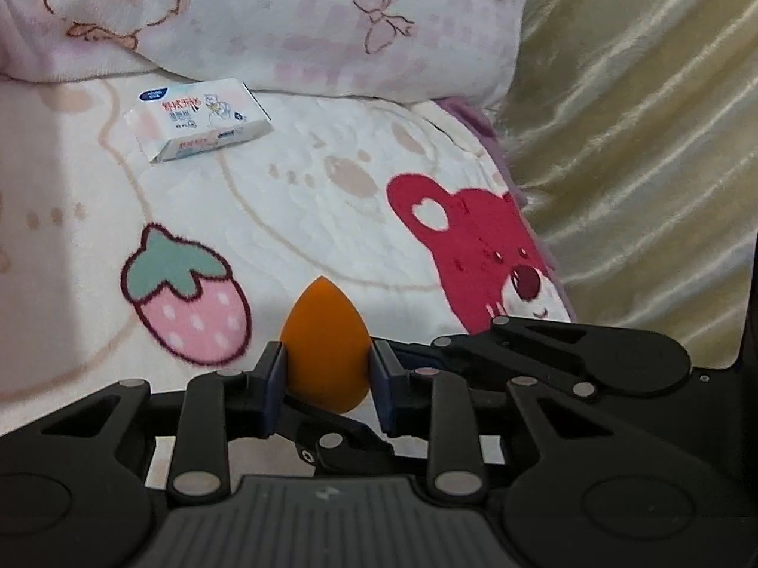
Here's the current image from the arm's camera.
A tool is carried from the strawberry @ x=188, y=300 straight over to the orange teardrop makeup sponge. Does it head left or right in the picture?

right

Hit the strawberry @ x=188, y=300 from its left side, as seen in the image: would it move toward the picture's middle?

yes

